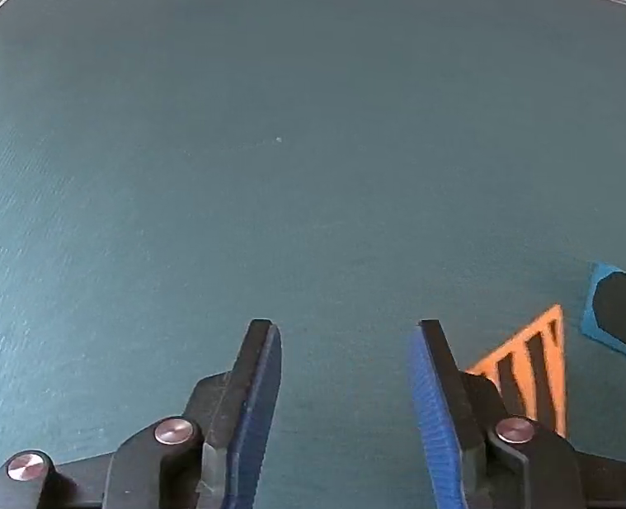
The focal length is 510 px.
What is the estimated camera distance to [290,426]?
0.148 m

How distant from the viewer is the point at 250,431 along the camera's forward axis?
0.312 feet

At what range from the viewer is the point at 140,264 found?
0.586 ft

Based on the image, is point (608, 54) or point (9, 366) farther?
point (608, 54)

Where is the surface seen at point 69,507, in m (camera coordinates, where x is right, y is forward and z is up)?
(-0.043, 0.074, -0.045)

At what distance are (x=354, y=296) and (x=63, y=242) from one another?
0.112 metres

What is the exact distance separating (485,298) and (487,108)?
123 millimetres

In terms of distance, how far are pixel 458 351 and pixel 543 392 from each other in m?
0.040

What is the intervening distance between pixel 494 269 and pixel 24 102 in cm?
24.1

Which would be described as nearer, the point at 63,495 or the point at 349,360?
the point at 63,495

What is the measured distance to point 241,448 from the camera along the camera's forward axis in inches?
3.46

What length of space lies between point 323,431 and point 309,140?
0.427 ft

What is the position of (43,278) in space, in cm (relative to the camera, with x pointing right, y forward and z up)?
(-9.9, 17.0, -1.1)

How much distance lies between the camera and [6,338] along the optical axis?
0.504 feet

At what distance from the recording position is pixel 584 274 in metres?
0.190

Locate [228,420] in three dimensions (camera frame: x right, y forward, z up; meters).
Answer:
(-0.016, 0.093, -0.032)

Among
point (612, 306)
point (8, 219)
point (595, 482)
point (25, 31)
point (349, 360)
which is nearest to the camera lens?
point (595, 482)

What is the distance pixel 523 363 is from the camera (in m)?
0.131

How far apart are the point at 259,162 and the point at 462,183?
0.089m

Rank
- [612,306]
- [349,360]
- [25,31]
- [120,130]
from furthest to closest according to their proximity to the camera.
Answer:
1. [25,31]
2. [120,130]
3. [349,360]
4. [612,306]

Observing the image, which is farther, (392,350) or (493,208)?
(493,208)

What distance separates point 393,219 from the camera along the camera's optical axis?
20.1 cm

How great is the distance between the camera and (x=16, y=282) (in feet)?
0.549
